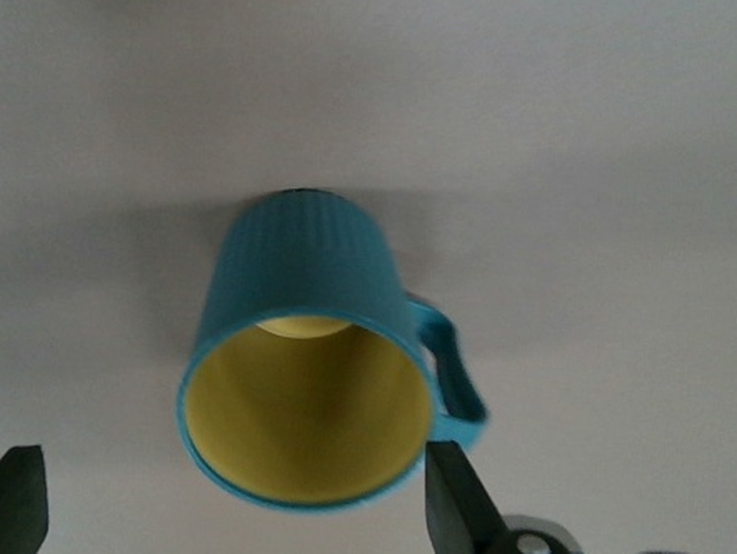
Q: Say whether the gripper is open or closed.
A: It is open.
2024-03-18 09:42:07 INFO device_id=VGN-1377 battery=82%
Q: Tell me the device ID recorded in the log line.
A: The device ID is VGN-1377.
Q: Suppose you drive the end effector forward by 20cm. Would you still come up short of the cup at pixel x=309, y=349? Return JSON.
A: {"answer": false}
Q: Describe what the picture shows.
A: A blue mug with a ribbed outside and a yellow inside sits on a plain pale surface, with dark gripper fingers at the bottom of the view.
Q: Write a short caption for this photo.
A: Blue mug with a yellow interior
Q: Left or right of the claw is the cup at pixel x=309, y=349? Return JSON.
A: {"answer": "right"}
